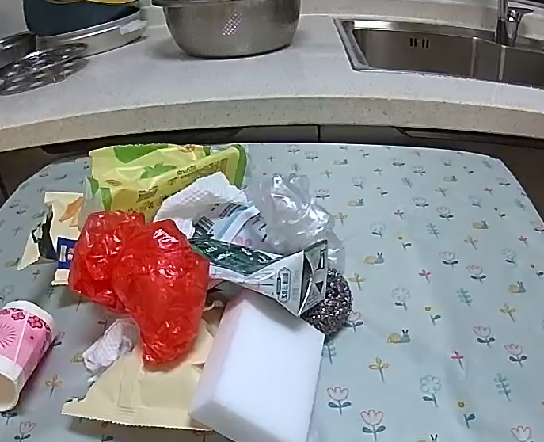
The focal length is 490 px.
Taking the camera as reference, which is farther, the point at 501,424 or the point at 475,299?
the point at 475,299

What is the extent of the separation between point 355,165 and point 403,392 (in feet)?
1.10

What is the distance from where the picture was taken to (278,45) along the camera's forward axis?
2.684ft

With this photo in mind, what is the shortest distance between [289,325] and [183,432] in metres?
0.10

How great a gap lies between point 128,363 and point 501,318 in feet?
1.00

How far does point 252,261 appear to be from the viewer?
343 mm

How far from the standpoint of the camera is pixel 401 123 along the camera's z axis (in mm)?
637

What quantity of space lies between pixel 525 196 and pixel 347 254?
0.27 m

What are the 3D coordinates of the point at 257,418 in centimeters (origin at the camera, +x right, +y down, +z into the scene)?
(-0.7, 11.3, 26.4)

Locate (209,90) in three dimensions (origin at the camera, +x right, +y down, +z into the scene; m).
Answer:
(-0.084, -0.186, 0.668)

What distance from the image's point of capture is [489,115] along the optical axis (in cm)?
61.6

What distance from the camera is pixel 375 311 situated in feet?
1.29

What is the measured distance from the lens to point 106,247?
32.5 cm

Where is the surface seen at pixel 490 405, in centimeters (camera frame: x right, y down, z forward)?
(16.0, 12.5, 30.7)

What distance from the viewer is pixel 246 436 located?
269mm

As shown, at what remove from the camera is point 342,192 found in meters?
0.55

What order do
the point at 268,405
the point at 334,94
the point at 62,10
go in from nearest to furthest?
the point at 268,405
the point at 334,94
the point at 62,10

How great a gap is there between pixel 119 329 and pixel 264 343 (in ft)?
0.37

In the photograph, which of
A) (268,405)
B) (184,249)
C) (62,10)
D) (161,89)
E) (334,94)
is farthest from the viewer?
(62,10)

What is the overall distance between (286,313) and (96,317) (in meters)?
0.18

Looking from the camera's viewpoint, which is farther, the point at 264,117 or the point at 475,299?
the point at 264,117

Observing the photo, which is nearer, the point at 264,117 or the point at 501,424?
the point at 501,424

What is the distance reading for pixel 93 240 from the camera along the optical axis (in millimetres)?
330
